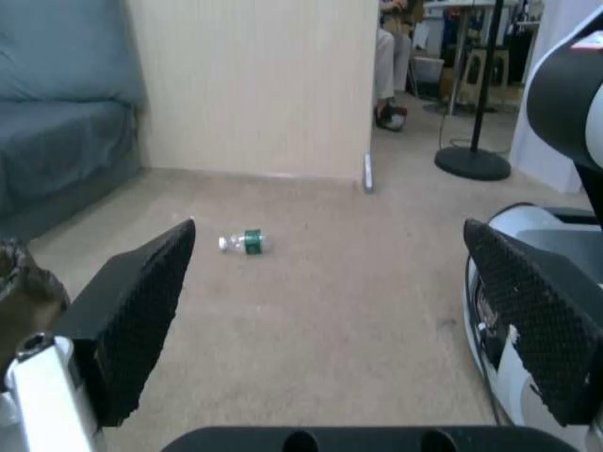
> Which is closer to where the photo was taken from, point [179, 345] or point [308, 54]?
point [179, 345]
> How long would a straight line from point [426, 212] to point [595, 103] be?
approximately 0.92m
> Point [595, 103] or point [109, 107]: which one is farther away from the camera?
point [109, 107]
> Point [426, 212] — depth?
approximately 1.37m
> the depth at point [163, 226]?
approximately 1.23m
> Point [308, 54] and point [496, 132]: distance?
approximately 2.07m
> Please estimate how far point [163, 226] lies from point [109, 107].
approximately 0.62m
